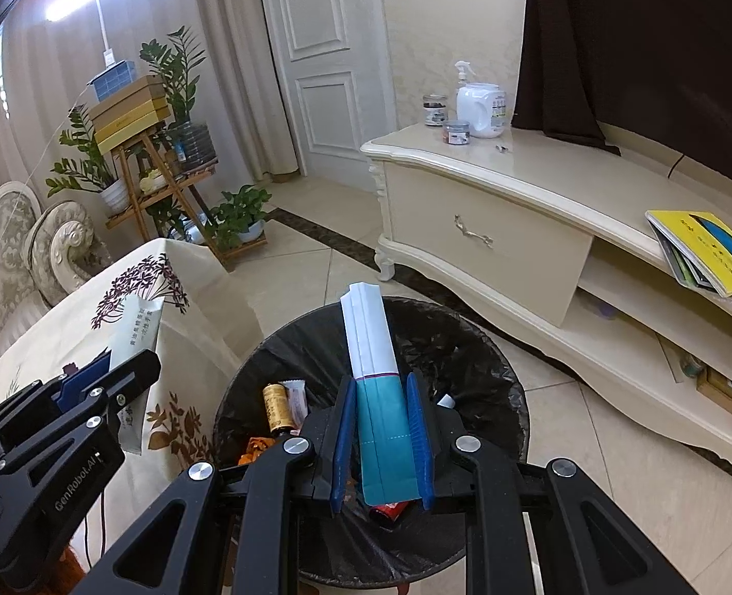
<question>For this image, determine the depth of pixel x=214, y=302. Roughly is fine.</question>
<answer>About 0.48 metres</answer>
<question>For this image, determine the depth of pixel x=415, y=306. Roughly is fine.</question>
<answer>About 0.31 metres</answer>
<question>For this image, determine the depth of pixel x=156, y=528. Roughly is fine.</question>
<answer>About 0.04 metres</answer>
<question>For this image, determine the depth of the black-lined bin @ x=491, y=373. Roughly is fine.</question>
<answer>About 0.25 metres</answer>
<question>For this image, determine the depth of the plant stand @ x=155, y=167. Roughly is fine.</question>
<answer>About 1.04 metres</answer>
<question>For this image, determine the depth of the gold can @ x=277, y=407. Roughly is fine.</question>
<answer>About 0.29 metres</answer>
